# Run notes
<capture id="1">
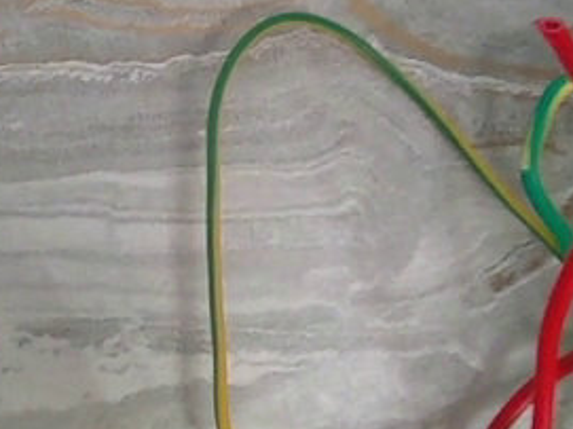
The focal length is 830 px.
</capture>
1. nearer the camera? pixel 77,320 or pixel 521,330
Pixel 77,320.
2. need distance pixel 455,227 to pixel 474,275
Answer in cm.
0.8 cm.
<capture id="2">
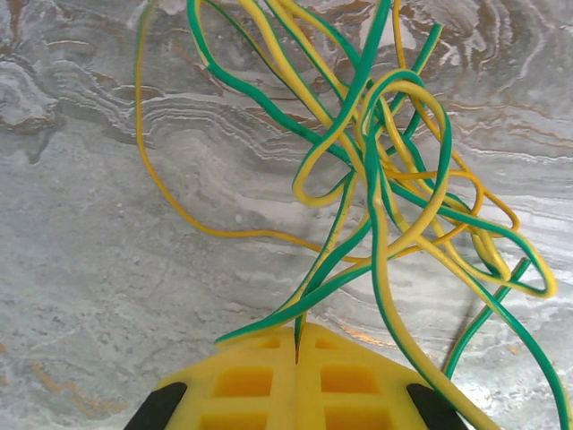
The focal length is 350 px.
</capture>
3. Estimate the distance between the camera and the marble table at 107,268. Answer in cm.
11.9 cm.
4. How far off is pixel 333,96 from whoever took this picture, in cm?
12.9 cm.
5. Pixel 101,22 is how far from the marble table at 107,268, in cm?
8.8 cm.
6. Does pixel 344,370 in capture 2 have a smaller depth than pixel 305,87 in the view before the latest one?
Yes.
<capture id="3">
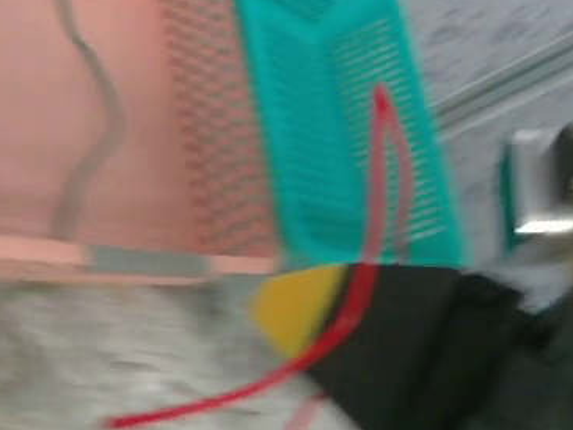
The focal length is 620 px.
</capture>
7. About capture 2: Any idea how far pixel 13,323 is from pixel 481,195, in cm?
16.9 cm.
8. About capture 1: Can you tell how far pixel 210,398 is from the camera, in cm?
11.9 cm.
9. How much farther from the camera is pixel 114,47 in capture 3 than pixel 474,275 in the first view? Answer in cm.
35.7 cm.
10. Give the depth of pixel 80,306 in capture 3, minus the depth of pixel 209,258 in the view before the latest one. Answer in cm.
27.5 cm.
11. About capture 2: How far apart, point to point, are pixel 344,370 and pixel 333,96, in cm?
9.5 cm.
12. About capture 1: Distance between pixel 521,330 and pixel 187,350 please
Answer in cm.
5.3 cm.
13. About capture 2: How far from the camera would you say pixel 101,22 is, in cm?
12.5 cm.
